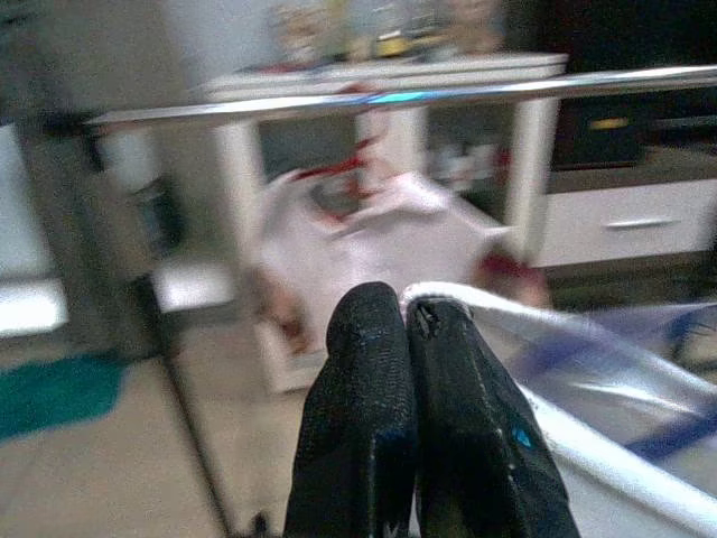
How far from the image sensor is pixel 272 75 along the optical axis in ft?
2.896

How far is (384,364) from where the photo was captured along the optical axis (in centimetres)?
6.8

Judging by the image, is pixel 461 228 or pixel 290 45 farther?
pixel 290 45

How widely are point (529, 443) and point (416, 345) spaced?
24mm

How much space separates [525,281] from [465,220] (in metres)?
0.080

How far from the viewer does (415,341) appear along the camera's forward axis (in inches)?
3.10

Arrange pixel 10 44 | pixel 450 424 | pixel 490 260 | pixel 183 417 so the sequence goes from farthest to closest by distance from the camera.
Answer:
pixel 10 44, pixel 183 417, pixel 490 260, pixel 450 424

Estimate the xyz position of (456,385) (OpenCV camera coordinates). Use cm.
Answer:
(1.3, 1.7, 6.6)

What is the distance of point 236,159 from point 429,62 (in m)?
0.435

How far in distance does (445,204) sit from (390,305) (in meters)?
0.367

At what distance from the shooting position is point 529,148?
3.282 feet

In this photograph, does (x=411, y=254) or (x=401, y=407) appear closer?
(x=401, y=407)

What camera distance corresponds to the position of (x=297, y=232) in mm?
589

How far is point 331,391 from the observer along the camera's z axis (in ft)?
0.218

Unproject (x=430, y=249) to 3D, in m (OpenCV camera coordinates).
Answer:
(0.067, -0.018, 0.469)

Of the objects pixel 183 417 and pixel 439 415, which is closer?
pixel 439 415

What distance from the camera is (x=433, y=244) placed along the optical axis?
46.5 centimetres

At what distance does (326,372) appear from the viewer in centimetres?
7.1

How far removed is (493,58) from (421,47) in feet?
0.484

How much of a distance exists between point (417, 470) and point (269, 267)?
0.616 m

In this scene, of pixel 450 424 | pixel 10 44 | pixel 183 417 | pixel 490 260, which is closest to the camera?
pixel 450 424

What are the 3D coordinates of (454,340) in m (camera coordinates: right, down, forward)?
(0.015, 0.012, 0.074)

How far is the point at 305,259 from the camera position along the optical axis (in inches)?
23.43
